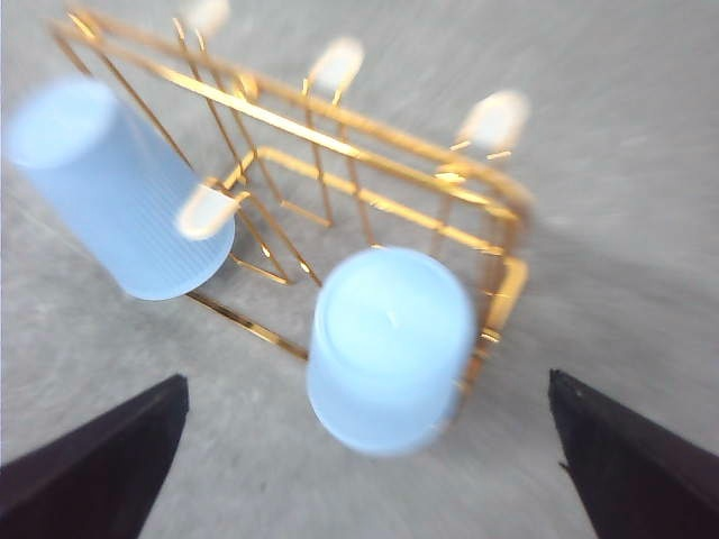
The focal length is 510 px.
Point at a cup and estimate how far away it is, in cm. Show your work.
Pixel: (396, 325)
Edges: (312, 329), (462, 373)
Apparent span = √((462 − 312)² + (373 − 329)²) = 156 px
Real span ≈ 5.9 cm
Distance = focal length × real span / apparent span = 510 × 5.9 / 156 = 19.3 cm
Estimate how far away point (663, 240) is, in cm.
33.9
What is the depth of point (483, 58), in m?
0.427
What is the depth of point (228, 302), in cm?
36.0
